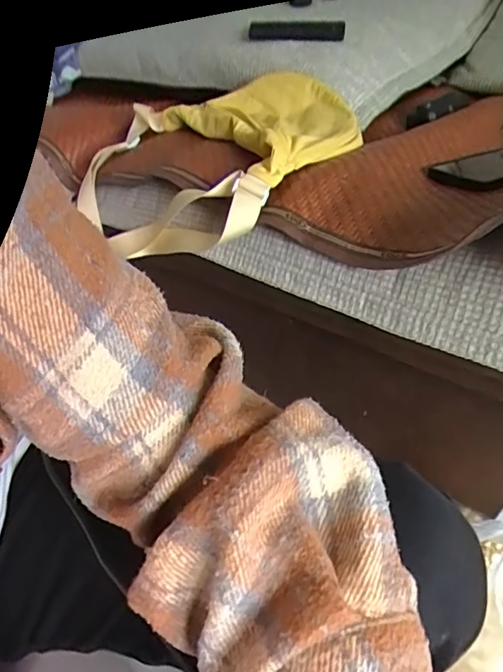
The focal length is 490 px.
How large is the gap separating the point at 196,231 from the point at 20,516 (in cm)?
38.1

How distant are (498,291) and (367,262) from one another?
12.2 centimetres

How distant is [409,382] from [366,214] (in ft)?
0.635

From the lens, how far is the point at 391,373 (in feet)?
1.870

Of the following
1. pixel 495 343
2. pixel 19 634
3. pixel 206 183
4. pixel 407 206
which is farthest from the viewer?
pixel 206 183

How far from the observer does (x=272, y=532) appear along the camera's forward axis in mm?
185

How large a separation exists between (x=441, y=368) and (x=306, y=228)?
0.203 m

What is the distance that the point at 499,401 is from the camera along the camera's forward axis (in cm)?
47.5

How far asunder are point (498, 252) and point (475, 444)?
0.248 meters

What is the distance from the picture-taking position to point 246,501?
180 mm

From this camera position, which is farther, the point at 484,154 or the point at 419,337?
the point at 484,154

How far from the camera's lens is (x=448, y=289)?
458 millimetres

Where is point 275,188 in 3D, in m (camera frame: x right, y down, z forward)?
(0.028, -0.172, 0.574)

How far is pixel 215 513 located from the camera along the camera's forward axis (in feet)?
0.596

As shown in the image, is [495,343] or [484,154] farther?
[484,154]

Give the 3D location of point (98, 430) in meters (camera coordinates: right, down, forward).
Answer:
(-0.063, 0.039, 0.202)

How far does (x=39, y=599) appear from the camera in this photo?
0.325 meters

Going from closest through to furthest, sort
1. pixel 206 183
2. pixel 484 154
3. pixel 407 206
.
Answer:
pixel 407 206
pixel 206 183
pixel 484 154

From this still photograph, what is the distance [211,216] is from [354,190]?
0.569 feet

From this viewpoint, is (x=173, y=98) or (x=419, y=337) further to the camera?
(x=173, y=98)

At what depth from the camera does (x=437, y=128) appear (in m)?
0.678

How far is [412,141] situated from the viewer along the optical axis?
2.103 feet

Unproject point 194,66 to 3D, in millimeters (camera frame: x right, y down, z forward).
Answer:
(-101, -479, 873)
